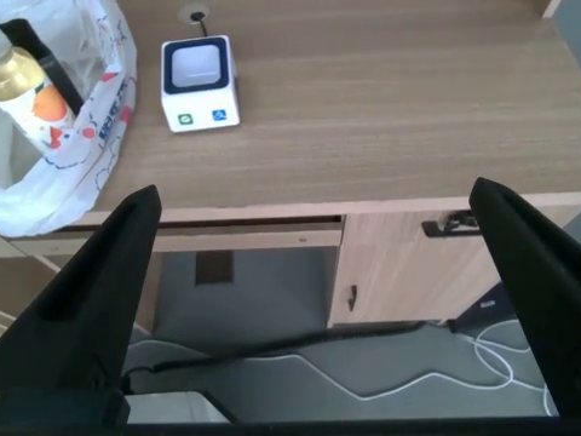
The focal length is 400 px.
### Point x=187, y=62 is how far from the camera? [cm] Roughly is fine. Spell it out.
fifty-one centimetres

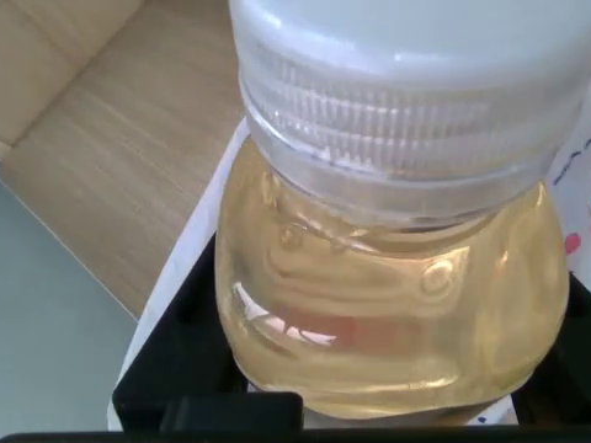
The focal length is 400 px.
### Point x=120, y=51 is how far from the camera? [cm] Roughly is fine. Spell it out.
forty-eight centimetres

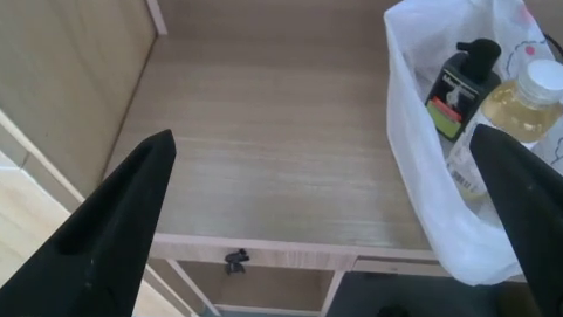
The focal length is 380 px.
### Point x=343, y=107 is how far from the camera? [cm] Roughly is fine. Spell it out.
fifty-three centimetres

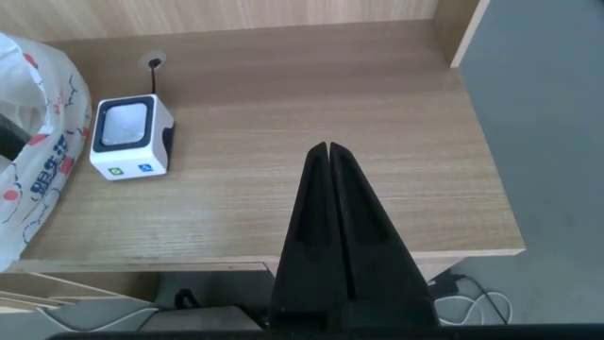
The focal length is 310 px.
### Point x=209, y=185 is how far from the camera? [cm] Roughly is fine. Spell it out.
forty-five centimetres

